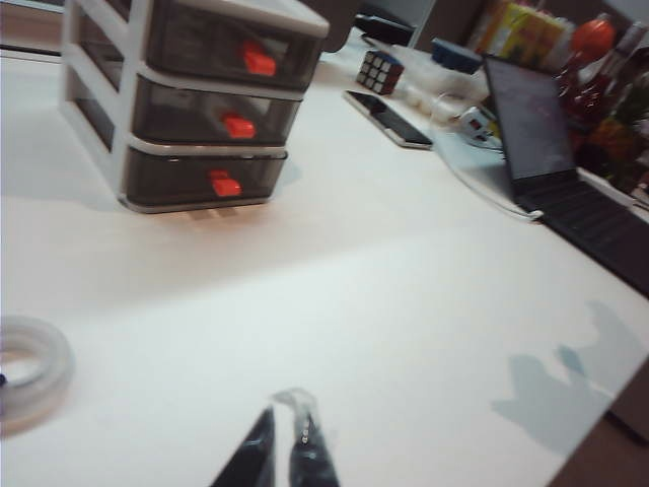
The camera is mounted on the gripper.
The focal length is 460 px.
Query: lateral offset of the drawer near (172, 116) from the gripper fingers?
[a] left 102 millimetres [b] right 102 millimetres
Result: a
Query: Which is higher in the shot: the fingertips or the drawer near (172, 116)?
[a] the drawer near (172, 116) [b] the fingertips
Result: a
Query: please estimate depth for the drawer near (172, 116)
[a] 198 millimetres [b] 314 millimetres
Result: b
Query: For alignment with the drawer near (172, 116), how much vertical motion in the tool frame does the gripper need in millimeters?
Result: Up 4 millimetres.
